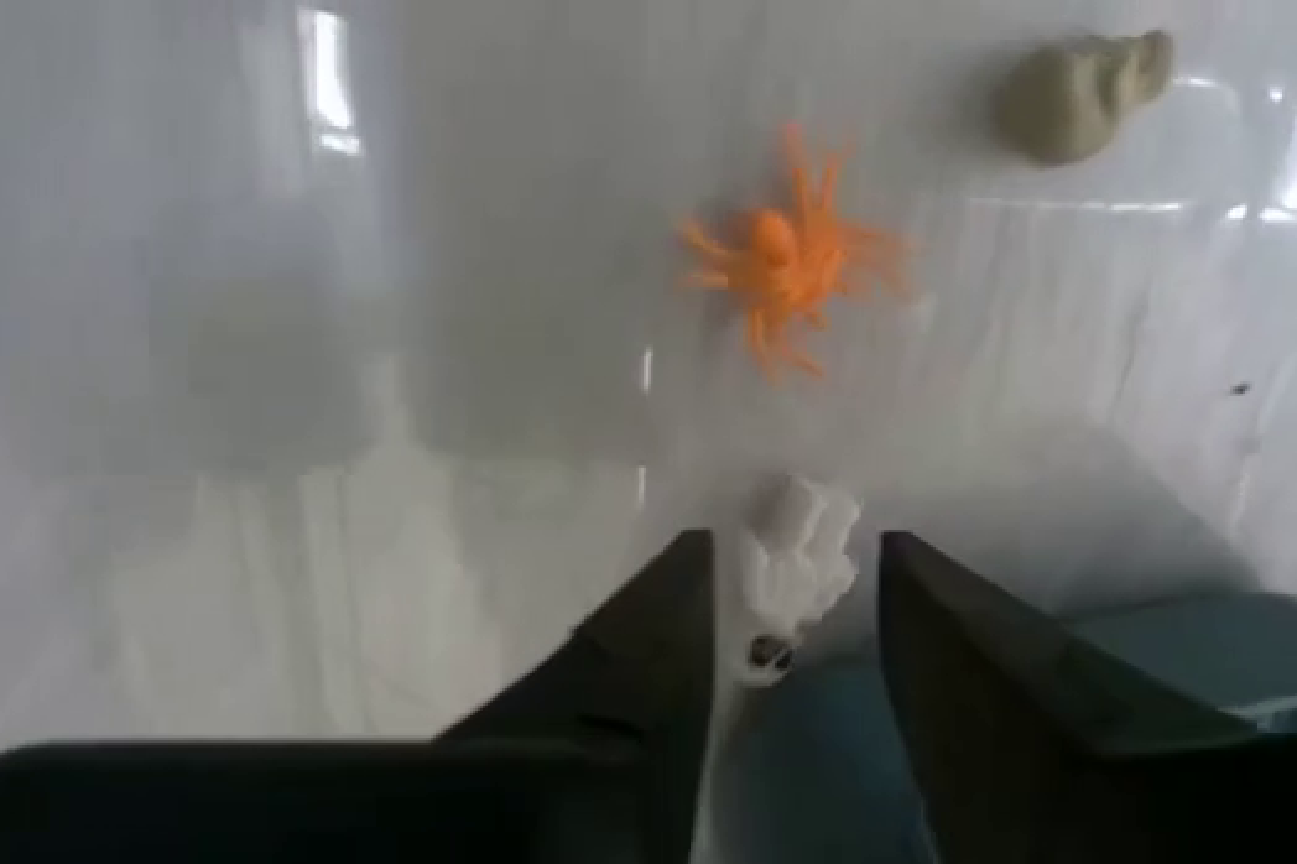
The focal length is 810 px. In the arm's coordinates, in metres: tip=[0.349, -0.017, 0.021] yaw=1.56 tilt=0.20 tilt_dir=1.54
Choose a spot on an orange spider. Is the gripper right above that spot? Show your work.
Orange spider: pixel (783, 261)
Going straight down, the gripper lands at: (770, 502)
Offset right in the picture: about 0.001 m
Offset up in the picture: about 0.040 m
Picture right, in the arm's axes = (cos(yaw), sin(yaw)) = (cos(1.56), sin(1.56)) = (0.011, 1.000)
Picture up, in the arm's axes = (-sin(yaw), cos(yaw)) = (-1.000, 0.011)
Move = offset right * picture right + offset up * picture up = 0.001 * (0.011, 1.000) + 0.040 * (-1.000, 0.011) = (-0.040, 0.001) m
New position = tip + move = (0.349, -0.017) + (-0.040, 0.001) = (0.309, -0.016) m
Length of the move = sqrt((-0.040)^2 + 0.001^2) = 0.040 m
Lined up (within 0.02 m)? 0.040 >= 0.02, so no
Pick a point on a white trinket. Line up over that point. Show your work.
White trinket: pixel (793, 550)
Going straight down, the gripper lands at: (770, 502)
Offset right in the picture: about 0.003 m
Offset up in the picture: about -0.008 m
Picture right, in the arm's axes = (cos(yaw), sin(yaw)) = (cos(1.56), sin(1.56)) = (0.011, 1.000)
Picture up, in the arm's axes = (-sin(yaw), cos(yaw)) = (-1.000, 0.011)
Move = offset right * picture right + offset up * picture up = 0.003 * (0.011, 1.000) + (-0.008) * (-1.000, 0.011) = (0.008, 0.003) m
New position = tip + move = (0.349, -0.017) + (0.008, 0.003) = (0.357, -0.014) m
Length of the move = sqrt(0.008^2 + 0.003^2) = 0.009 m
Lined up before moving (within 0.02 m)? 0.009 < 0.02, so yes
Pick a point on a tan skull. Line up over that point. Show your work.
Tan skull: pixel (1077, 92)
Going straight down, the gripper lands at: (770, 502)
Offset right in the picture: about 0.039 m
Offset up in the picture: about 0.062 m
Picture right, in the arm's axes = (cos(yaw), sin(yaw)) = (cos(1.56), sin(1.56)) = (0.011, 1.000)
Picture up, in the arm's axes = (-sin(yaw), cos(yaw)) = (-1.000, 0.011)
Move = offset right * picture right + offset up * picture up = 0.039 * (0.011, 1.000) + 0.062 * (-1.000, 0.011) = (-0.062, 0.040) m
New position = tip + move = (0.349, -0.017) + (-0.062, 0.040) = (0.287, 0.023) m
Length of the move = sqrt((-0.062)^2 + 0.040^2) = 0.074 m
Lined up before moving (within 0.02 m)? 0.074 >= 0.02, so no
